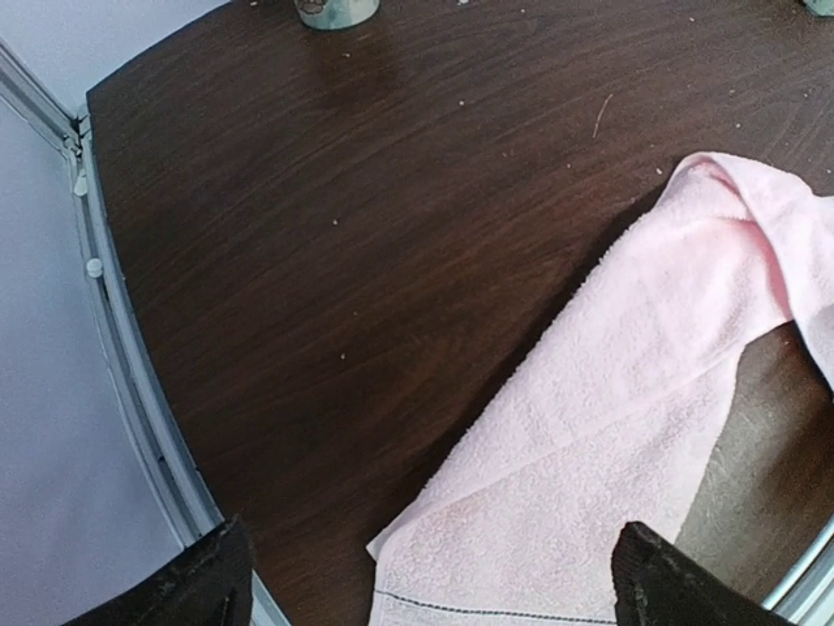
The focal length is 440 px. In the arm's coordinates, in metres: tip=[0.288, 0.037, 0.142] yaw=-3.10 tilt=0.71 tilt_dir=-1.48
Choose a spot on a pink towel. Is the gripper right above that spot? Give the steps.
Pink towel: pixel (597, 436)
Going straight down, the gripper lands at: (443, 501)
Error right in the picture ≈ 0.082 m
Error up in the picture ≈ 0.031 m
Picture right, in the arm's axes = (cos(yaw), sin(yaw)) = (cos(-3.10), sin(-3.10)) = (-0.999, -0.042)
Picture up, in the arm's axes = (-sin(yaw), cos(yaw)) = (0.042, -0.999)
Move = error right · picture right + error up · picture up = 0.082 · (-0.999, -0.042) + 0.031 · (0.042, -0.999) = (-0.081, -0.034) m
New position = tip + move = (0.288, 0.037) + (-0.081, -0.034) = (0.207, 0.003) m
Length of the move = √((-0.081)² + (-0.034)²) = 0.088 m
Lined up (within 0.02 m)? 0.088 ≥ 0.02, so no
